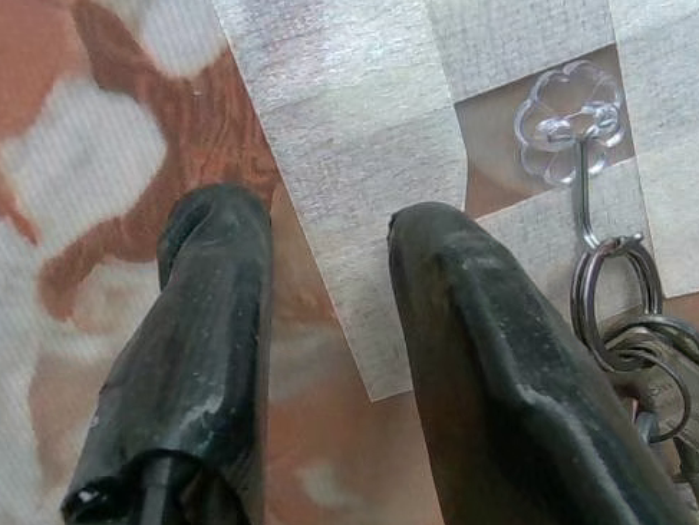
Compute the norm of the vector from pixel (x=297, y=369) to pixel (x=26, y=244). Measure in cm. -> 5.9
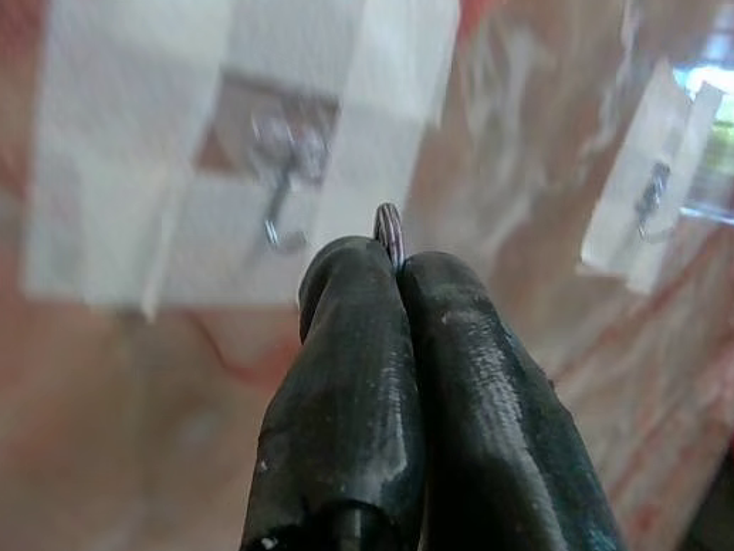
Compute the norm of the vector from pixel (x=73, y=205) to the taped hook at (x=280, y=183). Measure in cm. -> 4.8
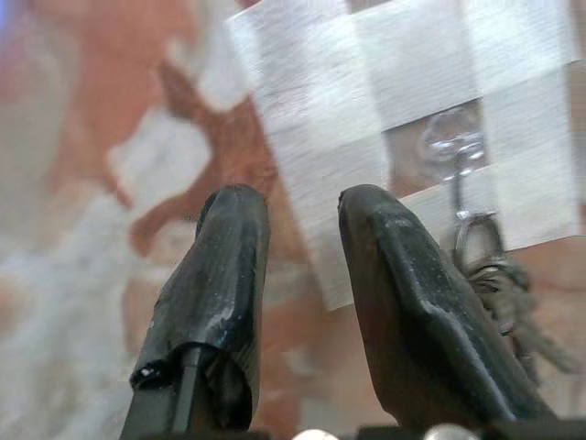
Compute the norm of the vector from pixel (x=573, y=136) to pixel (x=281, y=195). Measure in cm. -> 9.7
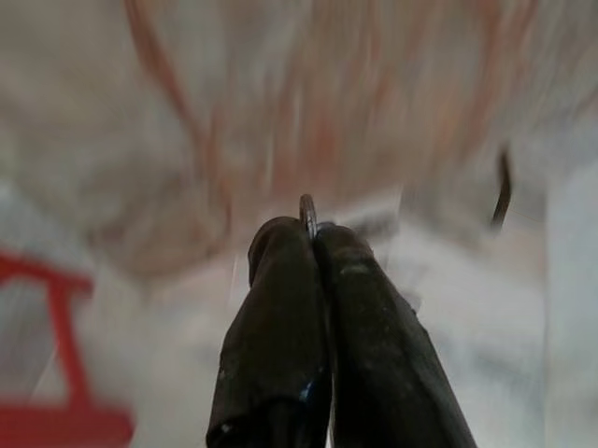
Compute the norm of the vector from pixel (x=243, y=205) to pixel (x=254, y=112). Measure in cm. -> 16.0
